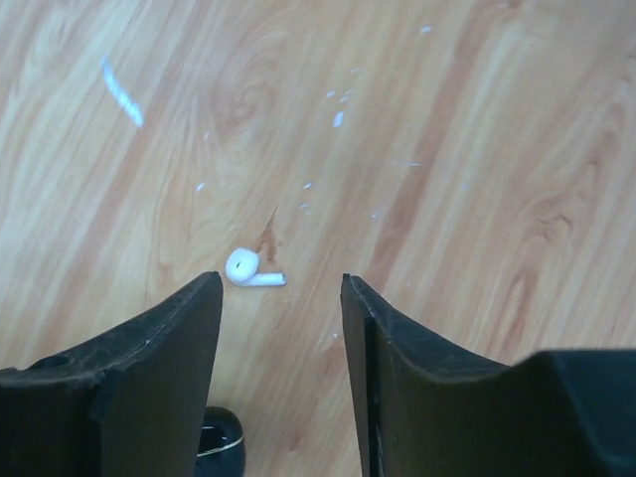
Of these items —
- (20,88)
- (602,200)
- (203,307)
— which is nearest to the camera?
(203,307)

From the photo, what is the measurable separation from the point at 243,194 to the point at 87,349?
13.7 centimetres

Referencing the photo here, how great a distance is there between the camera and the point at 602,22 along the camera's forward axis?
25.9 cm

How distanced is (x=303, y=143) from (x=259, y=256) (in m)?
0.06

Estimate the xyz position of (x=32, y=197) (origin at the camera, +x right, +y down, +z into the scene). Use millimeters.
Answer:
(-130, -19, 187)

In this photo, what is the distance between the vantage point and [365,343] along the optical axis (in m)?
0.10

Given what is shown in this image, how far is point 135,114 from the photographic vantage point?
19.6 centimetres

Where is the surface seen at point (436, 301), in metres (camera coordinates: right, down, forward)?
(0.068, 0.036, 0.248)

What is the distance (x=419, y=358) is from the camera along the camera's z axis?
7.7 cm

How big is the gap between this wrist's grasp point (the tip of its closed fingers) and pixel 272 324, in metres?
0.08

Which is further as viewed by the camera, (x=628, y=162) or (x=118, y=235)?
(x=628, y=162)

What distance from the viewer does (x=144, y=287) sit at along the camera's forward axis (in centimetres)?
20.4

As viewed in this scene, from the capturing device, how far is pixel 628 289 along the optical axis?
0.28 m

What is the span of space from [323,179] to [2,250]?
0.509 feet

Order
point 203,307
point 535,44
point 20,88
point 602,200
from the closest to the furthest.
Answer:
1. point 203,307
2. point 20,88
3. point 535,44
4. point 602,200

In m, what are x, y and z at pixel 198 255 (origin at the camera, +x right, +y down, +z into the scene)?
(-0.060, 0.009, 0.209)

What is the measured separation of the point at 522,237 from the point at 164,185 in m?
0.20

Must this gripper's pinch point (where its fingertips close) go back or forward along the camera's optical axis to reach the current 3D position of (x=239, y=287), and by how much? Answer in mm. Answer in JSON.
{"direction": "forward", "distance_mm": 68}

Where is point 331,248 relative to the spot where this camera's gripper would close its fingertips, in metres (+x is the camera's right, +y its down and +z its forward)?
(0.020, -0.012, 0.079)

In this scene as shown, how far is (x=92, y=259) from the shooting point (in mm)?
197

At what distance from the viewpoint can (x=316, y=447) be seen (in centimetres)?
23.7

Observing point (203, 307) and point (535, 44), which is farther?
point (535, 44)

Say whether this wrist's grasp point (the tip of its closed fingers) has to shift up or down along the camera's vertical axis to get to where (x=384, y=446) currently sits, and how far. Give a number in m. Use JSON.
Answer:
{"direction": "down", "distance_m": 0.021}

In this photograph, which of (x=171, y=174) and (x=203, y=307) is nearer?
(x=203, y=307)

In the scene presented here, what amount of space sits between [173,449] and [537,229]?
240 millimetres

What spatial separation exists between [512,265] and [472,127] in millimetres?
85

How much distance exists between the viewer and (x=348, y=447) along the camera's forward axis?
0.24m
